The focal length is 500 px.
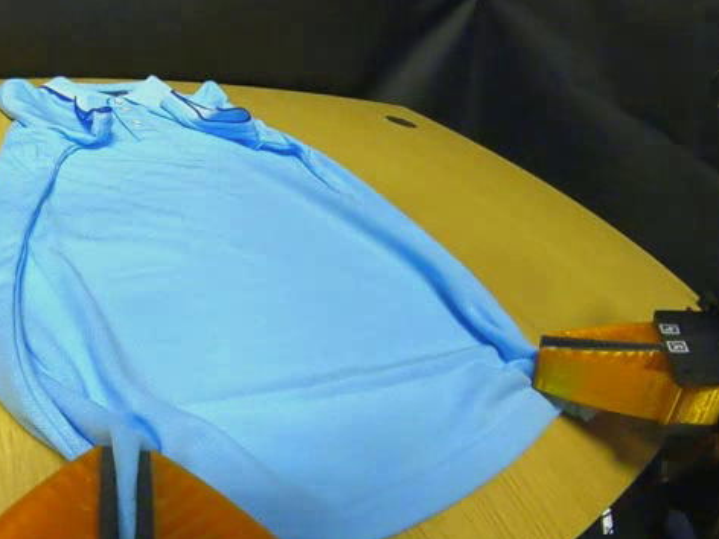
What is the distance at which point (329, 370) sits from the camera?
0.219m

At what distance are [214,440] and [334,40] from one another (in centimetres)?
81.2

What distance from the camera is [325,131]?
0.587m

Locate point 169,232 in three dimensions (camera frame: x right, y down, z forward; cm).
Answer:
(-11.1, -2.5, 27.1)

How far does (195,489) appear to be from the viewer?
115 mm

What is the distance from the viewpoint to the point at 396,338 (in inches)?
10.09

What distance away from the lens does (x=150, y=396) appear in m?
0.166

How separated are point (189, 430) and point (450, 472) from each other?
0.112 metres

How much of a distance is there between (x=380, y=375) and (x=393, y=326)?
1.78 inches

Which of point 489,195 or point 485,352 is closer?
point 485,352

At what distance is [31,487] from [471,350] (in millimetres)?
222

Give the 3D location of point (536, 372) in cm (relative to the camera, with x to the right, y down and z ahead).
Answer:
(10.5, 6.1, 25.8)

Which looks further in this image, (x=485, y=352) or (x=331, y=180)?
(x=331, y=180)

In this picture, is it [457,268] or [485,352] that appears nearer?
[485,352]

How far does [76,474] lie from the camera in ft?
0.345

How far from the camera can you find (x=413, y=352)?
0.250 meters

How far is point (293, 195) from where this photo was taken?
0.364 metres
